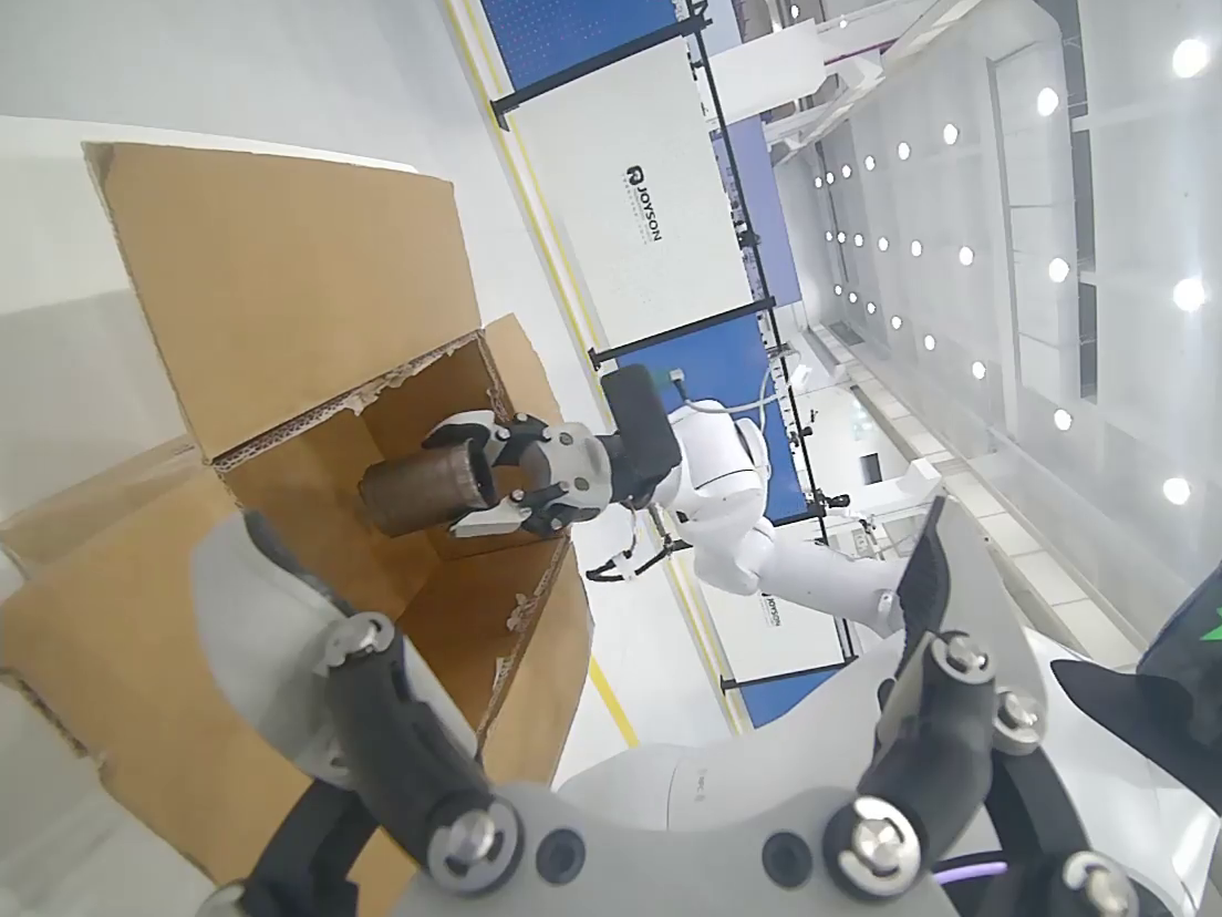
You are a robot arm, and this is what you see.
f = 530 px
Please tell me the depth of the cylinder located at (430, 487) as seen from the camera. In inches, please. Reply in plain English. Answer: From the lens, the cylinder located at (430, 487) is about 13.5 in away.
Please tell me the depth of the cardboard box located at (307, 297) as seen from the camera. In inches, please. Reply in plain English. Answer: From the lens, the cardboard box located at (307, 297) is about 10.2 in away.
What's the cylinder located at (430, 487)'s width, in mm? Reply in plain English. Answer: Side to side, the width of the cylinder located at (430, 487) is about 49 mm.
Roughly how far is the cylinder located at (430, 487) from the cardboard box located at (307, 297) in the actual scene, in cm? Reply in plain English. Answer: The segment joining the cylinder located at (430, 487) and the cardboard box located at (307, 297) has a length of 13.1 cm.
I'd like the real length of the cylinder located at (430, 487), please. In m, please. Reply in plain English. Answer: A ruler laid along the cylinder located at (430, 487) would read about 0.084 m.
